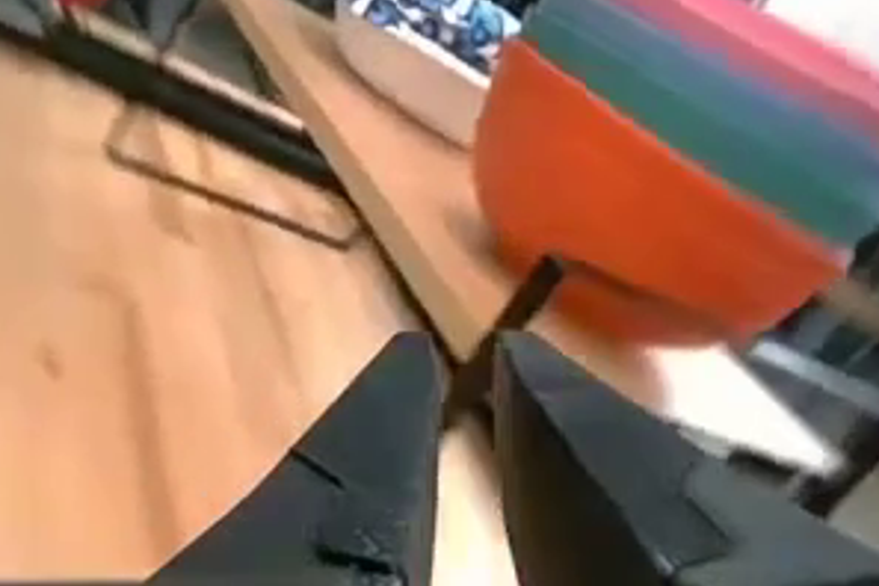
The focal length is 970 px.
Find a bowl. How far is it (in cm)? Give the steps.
Position in the image: (590, 196)
Edge pixels: (478, 132), (768, 326)
Apparent size = √((768 - 478)² + (326 - 132)²) = 349 px
True size ≈ 12.2 cm
Distance = focal length · true size / apparent size = 970 · 12.2 / 349 = 33.9 cm
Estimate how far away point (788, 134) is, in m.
0.284
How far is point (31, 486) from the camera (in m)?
0.314
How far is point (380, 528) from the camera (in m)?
0.064
